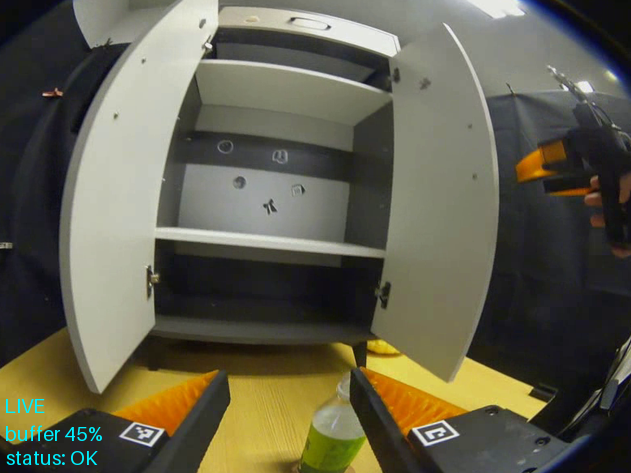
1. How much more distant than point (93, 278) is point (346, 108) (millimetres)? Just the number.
484
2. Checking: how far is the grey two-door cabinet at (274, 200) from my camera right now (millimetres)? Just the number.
725
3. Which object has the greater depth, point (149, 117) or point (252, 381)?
point (252, 381)
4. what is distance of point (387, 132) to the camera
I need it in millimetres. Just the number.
591
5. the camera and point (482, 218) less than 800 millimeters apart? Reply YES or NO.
YES
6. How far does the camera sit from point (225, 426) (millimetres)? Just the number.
276
